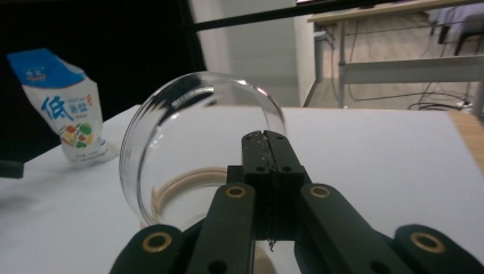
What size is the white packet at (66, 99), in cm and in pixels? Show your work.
Actual size ≈ 18.9 cm
Edge pixels: (40, 49), (98, 161)
Apparent size = √((98 − 40)² + (161 − 49)²) = 126 px
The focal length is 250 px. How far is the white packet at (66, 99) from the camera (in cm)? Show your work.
Distance = focal length × actual size / apparent size = 250 × 18.9 / 126 = 37.5 cm
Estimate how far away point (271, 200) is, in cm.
8.3
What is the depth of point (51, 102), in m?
0.38
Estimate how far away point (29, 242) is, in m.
0.29
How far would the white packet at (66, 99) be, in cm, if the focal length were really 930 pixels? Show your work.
Distance = focal length × actual size / apparent size = 930 × 18.9 / 126 = 139.5 cm
